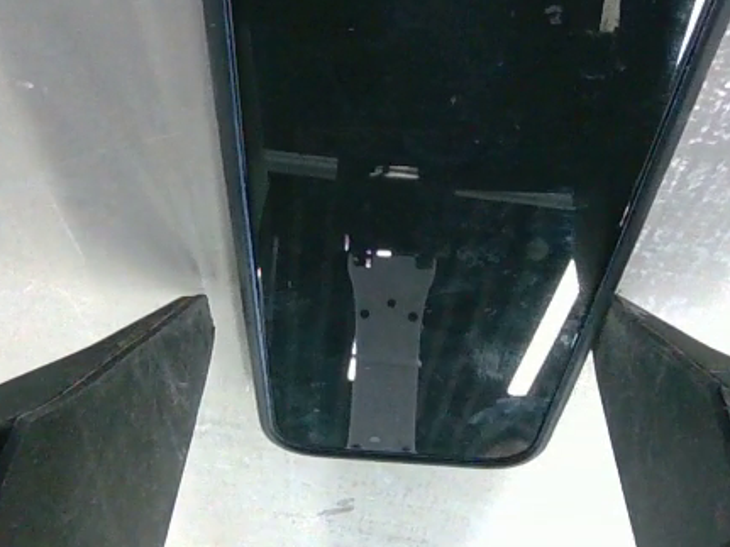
For the fingers to line up with the black slab-shaped phone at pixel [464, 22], the hand should shift 1 cm right.
The distance from the camera to the black slab-shaped phone is 10 cm.
